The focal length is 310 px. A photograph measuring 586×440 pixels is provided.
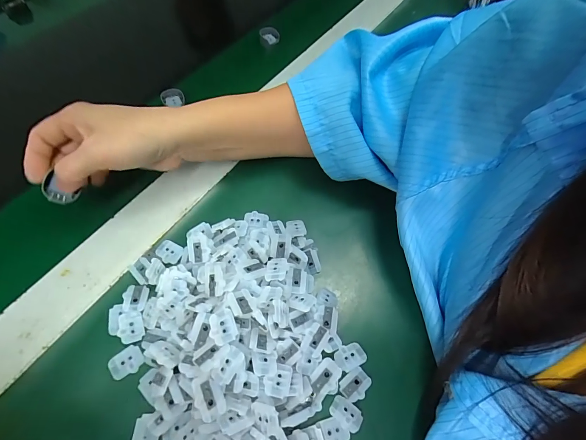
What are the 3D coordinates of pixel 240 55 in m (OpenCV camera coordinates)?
(-0.078, -0.243, 0.461)

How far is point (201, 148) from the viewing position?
265mm

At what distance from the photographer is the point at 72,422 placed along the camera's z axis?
0.22 m

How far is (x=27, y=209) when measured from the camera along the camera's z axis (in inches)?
11.26

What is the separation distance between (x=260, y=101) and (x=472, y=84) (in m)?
0.16

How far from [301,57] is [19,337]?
0.40 metres

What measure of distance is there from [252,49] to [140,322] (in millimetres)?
391

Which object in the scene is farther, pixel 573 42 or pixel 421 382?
pixel 421 382

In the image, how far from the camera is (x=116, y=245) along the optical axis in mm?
268

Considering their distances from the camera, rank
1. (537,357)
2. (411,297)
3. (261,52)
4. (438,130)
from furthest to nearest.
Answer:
(261,52), (411,297), (438,130), (537,357)

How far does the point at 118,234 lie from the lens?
0.27 m

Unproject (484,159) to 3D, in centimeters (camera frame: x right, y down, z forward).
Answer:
(13.5, -4.3, 22.0)

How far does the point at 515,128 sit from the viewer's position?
0.20m

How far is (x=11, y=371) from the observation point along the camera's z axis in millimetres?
215

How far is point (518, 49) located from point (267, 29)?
0.33 meters

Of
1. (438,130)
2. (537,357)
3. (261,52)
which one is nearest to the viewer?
(537,357)

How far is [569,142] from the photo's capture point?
0.14m

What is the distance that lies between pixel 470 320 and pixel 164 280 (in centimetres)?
20.7

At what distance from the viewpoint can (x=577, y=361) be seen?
0.496 feet

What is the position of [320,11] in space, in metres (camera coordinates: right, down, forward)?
(0.054, -0.402, 0.601)

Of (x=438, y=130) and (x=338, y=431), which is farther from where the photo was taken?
(x=438, y=130)

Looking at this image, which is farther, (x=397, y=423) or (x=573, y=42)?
(x=397, y=423)

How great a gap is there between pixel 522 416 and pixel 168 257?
247 millimetres
